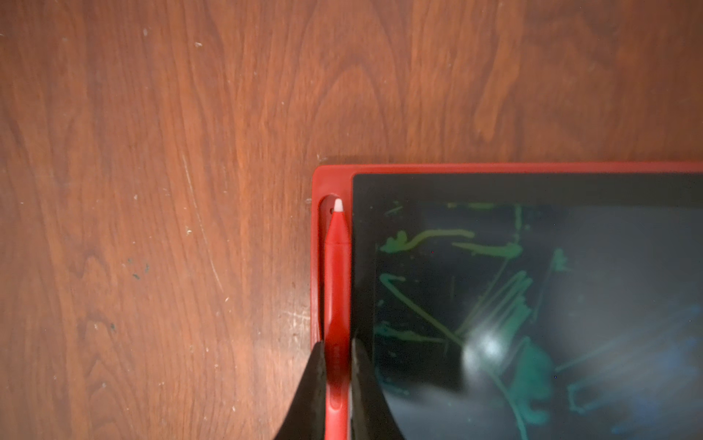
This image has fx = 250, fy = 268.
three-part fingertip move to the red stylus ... left: 0 cm, then up: 4 cm, then forward: 1 cm
